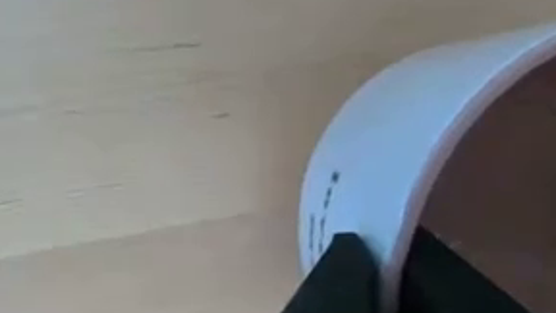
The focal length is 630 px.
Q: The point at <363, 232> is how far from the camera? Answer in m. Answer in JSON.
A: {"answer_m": 0.097}
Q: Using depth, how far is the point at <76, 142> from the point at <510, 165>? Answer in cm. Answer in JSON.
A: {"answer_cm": 12.8}
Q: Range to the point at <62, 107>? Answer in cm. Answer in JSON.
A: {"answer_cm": 19.2}
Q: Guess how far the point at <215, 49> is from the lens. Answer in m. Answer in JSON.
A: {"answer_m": 0.194}
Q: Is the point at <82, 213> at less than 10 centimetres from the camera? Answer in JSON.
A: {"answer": false}
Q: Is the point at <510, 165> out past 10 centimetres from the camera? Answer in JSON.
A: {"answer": true}
